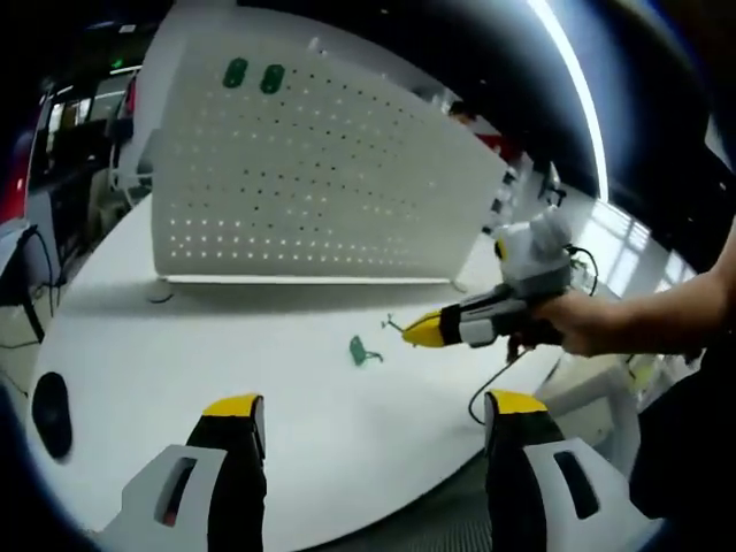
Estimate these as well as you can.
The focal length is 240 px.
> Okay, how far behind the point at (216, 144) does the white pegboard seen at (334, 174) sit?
It's 112 mm farther away.
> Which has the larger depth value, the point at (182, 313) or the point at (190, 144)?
The point at (182, 313), by depth.
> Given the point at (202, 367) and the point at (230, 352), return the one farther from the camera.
The point at (230, 352), I'd say.
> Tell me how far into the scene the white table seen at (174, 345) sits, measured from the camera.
Depth: 215 mm.
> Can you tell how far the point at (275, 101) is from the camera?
Maybe 241 mm.
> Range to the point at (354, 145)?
Roughly 333 mm.
